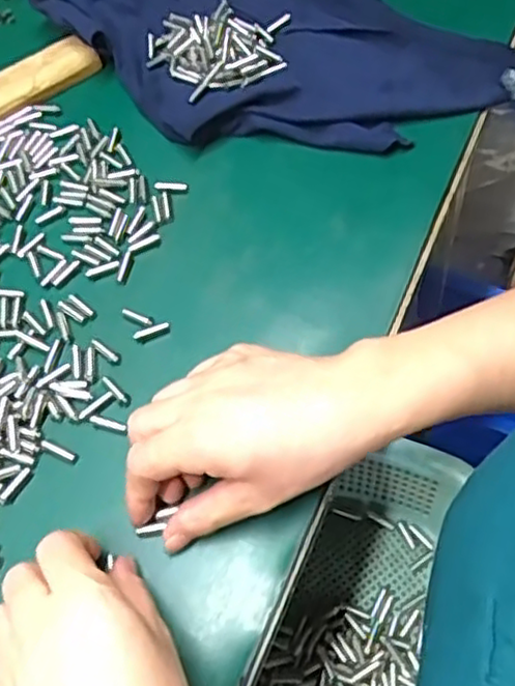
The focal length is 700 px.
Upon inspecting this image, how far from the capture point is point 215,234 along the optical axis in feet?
1.473

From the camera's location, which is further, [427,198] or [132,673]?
[427,198]

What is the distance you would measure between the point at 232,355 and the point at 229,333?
0.206ft

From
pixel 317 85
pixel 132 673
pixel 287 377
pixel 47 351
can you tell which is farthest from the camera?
pixel 317 85

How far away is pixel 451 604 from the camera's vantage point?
25.5cm

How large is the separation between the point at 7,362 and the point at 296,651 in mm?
261

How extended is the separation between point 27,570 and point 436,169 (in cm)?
33.3

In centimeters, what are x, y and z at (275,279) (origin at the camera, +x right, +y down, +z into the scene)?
(1.1, -4.0, 43.4)

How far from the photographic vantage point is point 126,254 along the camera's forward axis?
44.7 cm

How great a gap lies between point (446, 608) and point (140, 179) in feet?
1.090

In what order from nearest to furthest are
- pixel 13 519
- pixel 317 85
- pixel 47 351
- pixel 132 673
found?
pixel 132 673
pixel 13 519
pixel 47 351
pixel 317 85

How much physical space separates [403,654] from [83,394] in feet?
0.857

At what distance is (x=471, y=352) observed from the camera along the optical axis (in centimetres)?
34.0

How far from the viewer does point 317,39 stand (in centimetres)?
49.8

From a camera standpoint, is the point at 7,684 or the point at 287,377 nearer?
the point at 7,684

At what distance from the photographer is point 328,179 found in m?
0.462

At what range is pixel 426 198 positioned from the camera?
445mm

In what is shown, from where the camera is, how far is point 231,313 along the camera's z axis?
426mm

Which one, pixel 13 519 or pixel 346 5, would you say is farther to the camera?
pixel 346 5

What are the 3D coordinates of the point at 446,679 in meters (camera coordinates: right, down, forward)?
(0.064, 0.113, 0.243)

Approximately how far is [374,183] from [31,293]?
23.0 cm

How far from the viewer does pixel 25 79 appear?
0.508m

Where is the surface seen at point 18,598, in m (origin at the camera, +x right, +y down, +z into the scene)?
(-0.103, 0.109, 0.318)
